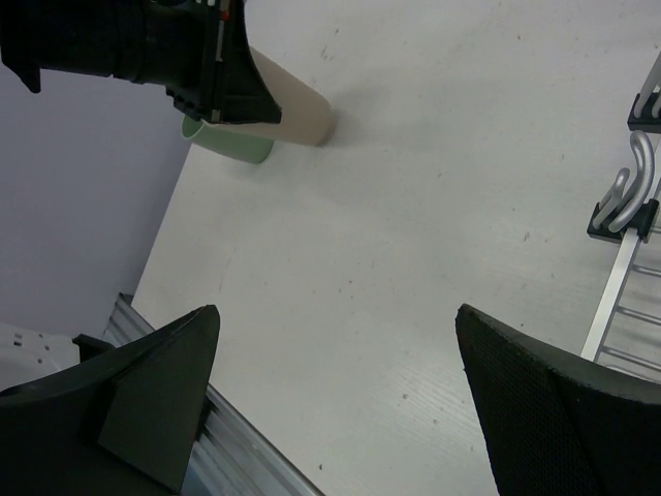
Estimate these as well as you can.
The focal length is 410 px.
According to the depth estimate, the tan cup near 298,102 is 42.6 centimetres from the camera.
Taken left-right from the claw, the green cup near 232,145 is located 13.7 centimetres to the left.
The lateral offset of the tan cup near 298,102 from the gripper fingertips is 4.1 centimetres to the left.
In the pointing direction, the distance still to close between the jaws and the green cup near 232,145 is 36.4 centimetres.
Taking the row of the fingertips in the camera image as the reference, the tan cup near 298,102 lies above it.
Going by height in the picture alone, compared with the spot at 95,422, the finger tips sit higher.
